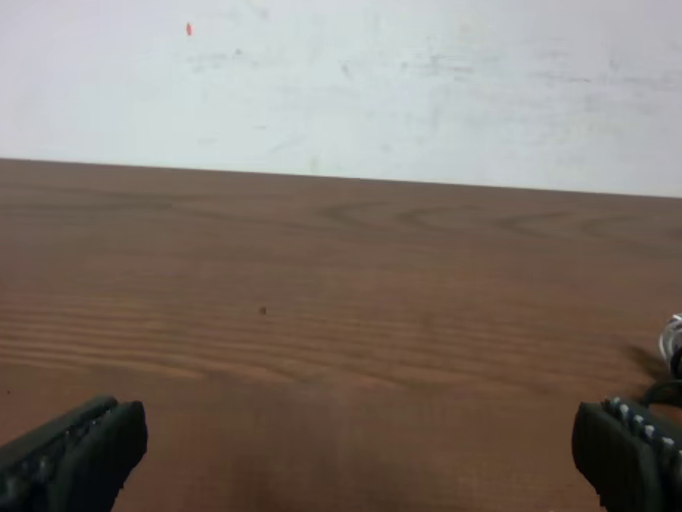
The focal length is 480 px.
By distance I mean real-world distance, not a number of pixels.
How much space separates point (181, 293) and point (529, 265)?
0.32 meters

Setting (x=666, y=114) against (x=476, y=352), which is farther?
(x=666, y=114)

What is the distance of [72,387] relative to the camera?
31.4 centimetres

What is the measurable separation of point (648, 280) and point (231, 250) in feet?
1.31

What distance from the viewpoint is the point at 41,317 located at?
1.218 ft

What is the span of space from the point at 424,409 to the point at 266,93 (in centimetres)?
41.8

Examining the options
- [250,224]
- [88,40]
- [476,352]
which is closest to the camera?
[476,352]

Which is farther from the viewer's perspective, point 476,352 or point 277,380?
point 476,352

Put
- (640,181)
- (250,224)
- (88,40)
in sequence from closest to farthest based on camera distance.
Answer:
(250,224) < (88,40) < (640,181)

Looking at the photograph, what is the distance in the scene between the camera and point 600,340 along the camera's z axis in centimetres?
36.6

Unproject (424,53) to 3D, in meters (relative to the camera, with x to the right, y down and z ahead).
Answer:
(0.094, -0.229, 0.535)

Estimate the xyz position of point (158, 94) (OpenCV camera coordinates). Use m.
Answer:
(-0.218, -0.192, 0.578)

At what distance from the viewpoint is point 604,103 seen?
0.55 metres

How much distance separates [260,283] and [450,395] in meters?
0.19

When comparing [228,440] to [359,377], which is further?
[359,377]

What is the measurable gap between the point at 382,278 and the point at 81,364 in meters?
0.24

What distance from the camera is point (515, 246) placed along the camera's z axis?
48.5 centimetres

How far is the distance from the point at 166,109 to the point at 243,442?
1.459 feet

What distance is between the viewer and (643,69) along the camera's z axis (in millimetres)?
529

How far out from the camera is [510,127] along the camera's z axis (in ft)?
1.88

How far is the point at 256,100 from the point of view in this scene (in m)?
0.57

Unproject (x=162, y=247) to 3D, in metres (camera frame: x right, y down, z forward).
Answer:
(-0.169, -0.008, 0.460)

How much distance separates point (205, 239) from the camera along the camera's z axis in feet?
1.56
